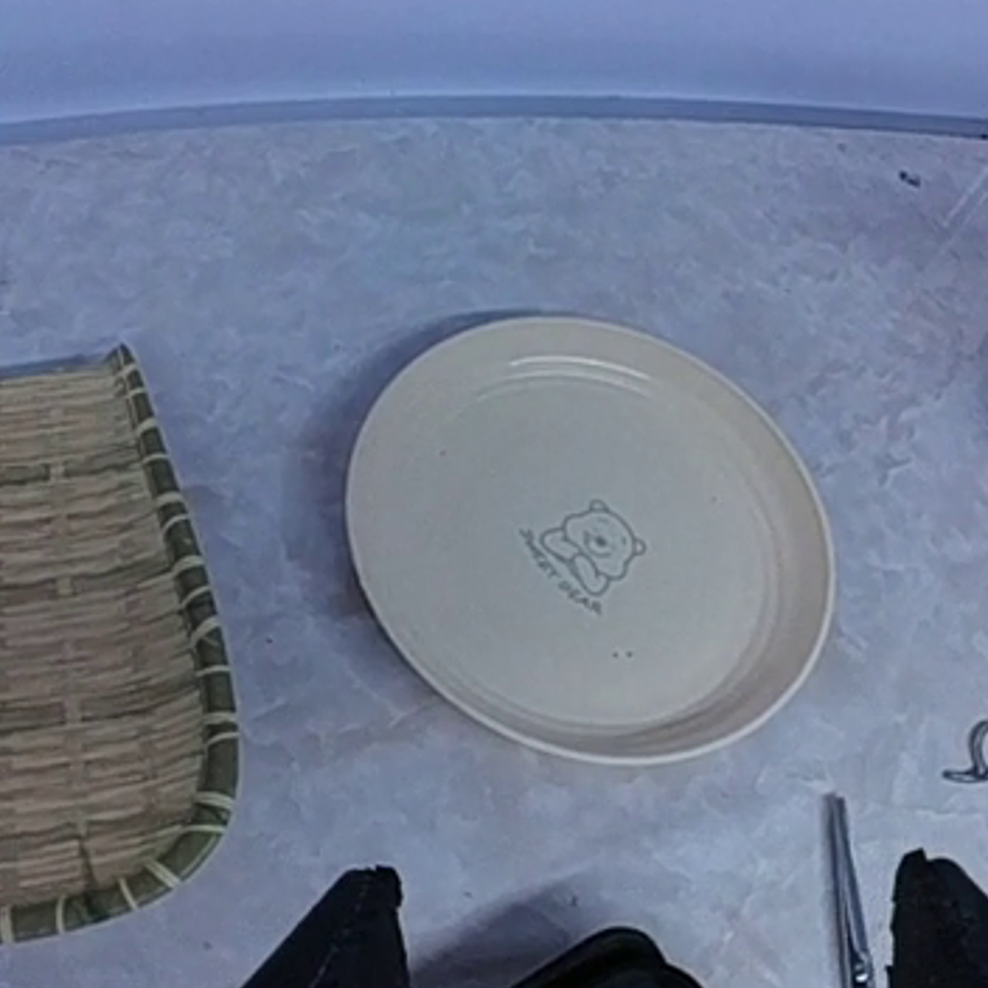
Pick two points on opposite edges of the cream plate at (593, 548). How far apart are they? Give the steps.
Physical span ~ 19.7 cm
Edge pixels: (363, 428), (815, 653)
Span in the image = sqrt((815 - 363)**2 + (653 - 428)**2) = 505 px
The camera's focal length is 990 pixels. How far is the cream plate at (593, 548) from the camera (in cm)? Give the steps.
Distance from the camera = focal length * physical span / span in the image = 990 * 19.7 / 505 = 38.6 cm
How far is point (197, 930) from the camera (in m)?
0.269
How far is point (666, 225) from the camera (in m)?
0.542
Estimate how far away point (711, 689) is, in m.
0.380
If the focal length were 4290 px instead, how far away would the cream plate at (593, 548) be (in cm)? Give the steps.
Distance from the camera = focal length * physical span / span in the image = 4290 * 19.7 / 505 = 167.4 cm
